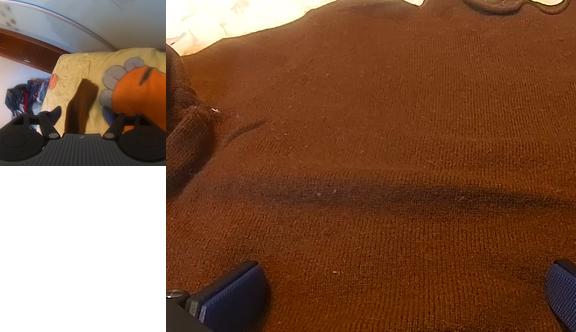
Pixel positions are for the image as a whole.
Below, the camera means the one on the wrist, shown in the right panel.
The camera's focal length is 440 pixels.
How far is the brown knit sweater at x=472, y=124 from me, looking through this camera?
The depth is 21.6 cm.
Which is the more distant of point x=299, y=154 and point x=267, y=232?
That's point x=299, y=154.
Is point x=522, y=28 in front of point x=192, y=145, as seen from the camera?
No.
